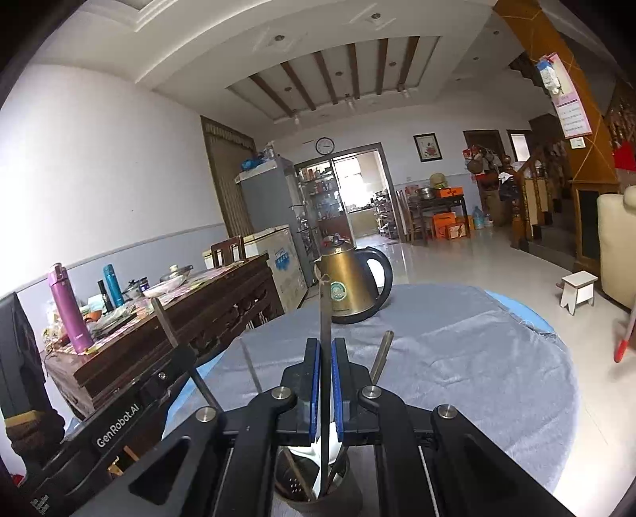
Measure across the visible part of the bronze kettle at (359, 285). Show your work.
True size ≈ 21.4 cm
Edges: (346, 241), (368, 316)
Size in the image = sqrt((368 - 346)^2 + (316 - 241)^2) = 78 px
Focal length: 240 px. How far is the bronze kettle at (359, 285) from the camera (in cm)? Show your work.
Distance from the camera = focal length * true size / size in the image = 240 * 21.4 / 78 = 65.8 cm
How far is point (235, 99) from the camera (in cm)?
232.7
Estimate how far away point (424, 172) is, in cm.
407.6
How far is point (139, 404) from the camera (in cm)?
7.4
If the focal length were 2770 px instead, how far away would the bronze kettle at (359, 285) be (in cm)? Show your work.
Distance from the camera = focal length * true size / size in the image = 2770 * 21.4 / 78 = 760.0 cm
